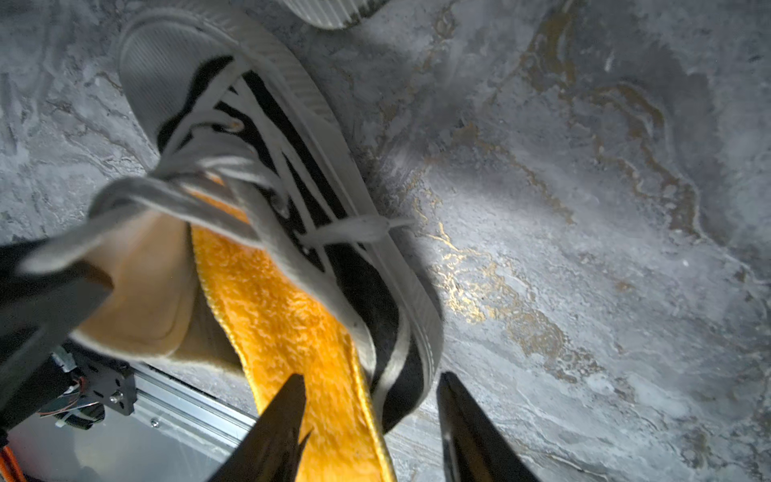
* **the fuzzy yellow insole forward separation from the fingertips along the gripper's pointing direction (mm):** 28
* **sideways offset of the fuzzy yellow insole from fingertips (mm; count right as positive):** -48
